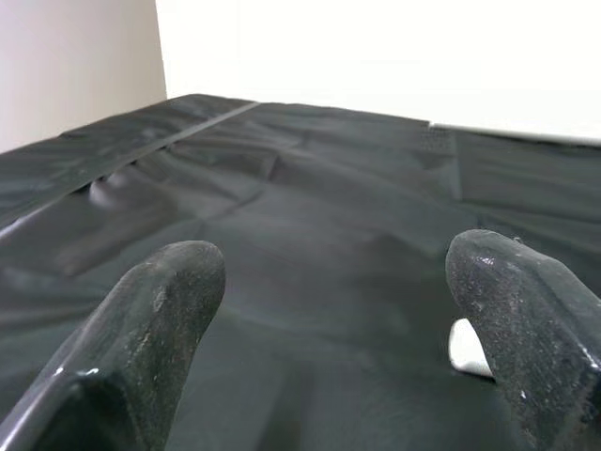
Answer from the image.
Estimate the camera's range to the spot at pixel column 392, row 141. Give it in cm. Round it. 57 centimetres
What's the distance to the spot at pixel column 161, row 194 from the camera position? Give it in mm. 330 millimetres
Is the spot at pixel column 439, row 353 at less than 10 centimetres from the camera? no
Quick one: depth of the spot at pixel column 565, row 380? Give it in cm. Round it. 6 centimetres
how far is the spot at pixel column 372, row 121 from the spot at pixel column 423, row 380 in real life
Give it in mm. 559 millimetres
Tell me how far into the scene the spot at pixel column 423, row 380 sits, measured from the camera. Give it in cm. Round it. 18 centimetres
